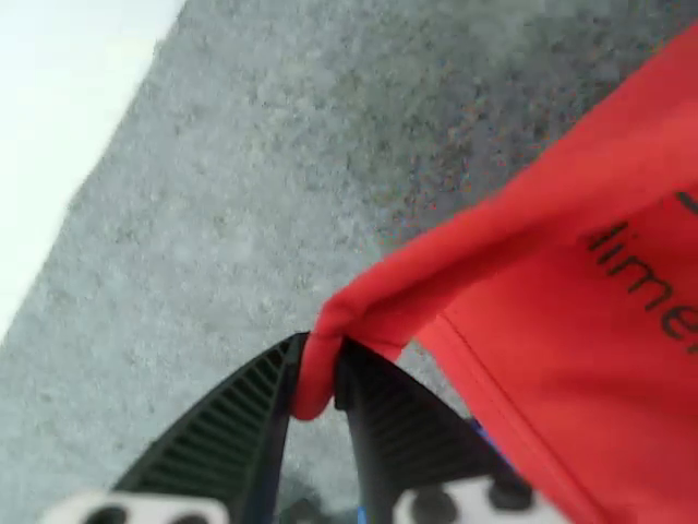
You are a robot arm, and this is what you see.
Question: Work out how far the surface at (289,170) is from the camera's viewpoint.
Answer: Around 24.9 cm.

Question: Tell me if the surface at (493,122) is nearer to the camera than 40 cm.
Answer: Yes.

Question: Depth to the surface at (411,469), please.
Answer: Around 8.6 cm.

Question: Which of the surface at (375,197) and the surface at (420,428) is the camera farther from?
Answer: The surface at (375,197).

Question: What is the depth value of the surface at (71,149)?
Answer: Around 30.6 cm.

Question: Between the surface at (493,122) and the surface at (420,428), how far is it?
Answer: Around 15.4 cm.

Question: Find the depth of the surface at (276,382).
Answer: Around 11.2 cm.

